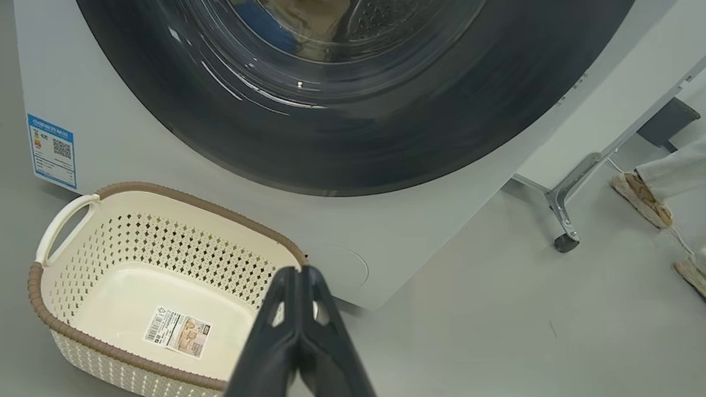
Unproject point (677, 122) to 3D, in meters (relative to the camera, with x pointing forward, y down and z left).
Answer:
(3.148, -0.553, -2.357)

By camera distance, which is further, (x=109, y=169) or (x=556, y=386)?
(x=556, y=386)

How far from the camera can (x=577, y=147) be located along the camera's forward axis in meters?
1.193

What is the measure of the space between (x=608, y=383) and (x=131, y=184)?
988 mm

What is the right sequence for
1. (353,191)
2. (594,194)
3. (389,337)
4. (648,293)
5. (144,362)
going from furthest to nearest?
1. (594,194)
2. (648,293)
3. (389,337)
4. (353,191)
5. (144,362)

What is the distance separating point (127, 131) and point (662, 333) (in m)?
1.367

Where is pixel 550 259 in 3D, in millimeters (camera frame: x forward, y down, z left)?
(1127, 168, -530)

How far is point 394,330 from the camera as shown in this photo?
68.2cm

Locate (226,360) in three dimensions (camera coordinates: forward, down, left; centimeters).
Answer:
(49.6, 21.9, 16.8)

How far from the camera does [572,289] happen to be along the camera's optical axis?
3.495 ft

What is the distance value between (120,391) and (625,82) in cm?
126.2

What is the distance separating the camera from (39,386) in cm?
38.0

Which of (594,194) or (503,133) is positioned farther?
(594,194)

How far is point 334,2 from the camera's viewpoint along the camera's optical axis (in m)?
0.518

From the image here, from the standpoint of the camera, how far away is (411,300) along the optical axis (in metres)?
0.760

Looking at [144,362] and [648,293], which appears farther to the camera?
[648,293]

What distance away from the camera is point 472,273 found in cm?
91.3

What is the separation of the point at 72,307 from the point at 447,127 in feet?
1.584

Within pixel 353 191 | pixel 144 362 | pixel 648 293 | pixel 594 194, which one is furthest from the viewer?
pixel 594 194

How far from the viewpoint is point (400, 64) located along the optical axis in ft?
1.401

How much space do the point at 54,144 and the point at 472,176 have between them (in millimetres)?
550

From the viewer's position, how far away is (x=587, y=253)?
1264 millimetres

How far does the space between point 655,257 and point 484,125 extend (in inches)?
58.28
